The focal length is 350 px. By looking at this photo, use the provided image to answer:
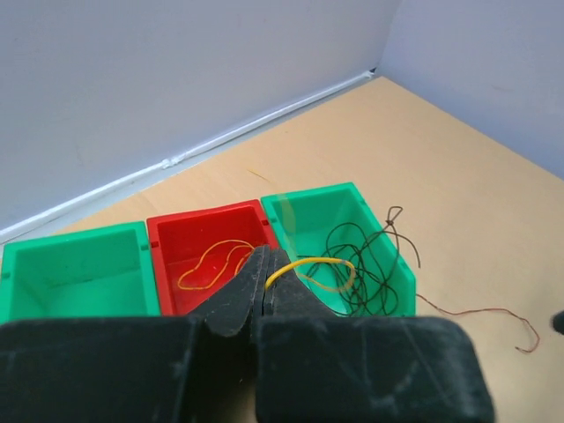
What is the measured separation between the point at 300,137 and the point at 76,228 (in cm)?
36.3

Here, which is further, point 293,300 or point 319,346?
point 293,300

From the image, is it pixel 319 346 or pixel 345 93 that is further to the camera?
pixel 345 93

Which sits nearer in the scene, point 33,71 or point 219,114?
point 33,71

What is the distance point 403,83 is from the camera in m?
0.787

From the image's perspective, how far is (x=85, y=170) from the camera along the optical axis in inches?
16.95

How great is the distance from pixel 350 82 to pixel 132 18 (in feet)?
1.651

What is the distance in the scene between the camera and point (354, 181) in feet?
1.779

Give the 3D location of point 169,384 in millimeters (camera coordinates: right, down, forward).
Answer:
(-11, 16, 32)

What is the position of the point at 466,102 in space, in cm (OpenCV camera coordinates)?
(37.9, -23.7, 71.1)

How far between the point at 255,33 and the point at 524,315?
51.9cm

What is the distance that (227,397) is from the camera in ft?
0.190

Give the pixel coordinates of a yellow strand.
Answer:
(307,259)

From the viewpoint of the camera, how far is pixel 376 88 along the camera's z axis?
2.428 feet

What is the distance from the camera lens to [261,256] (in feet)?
0.422

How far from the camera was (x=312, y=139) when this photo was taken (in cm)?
59.3

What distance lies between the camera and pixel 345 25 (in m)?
0.623

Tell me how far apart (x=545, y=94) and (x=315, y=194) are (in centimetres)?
51.7
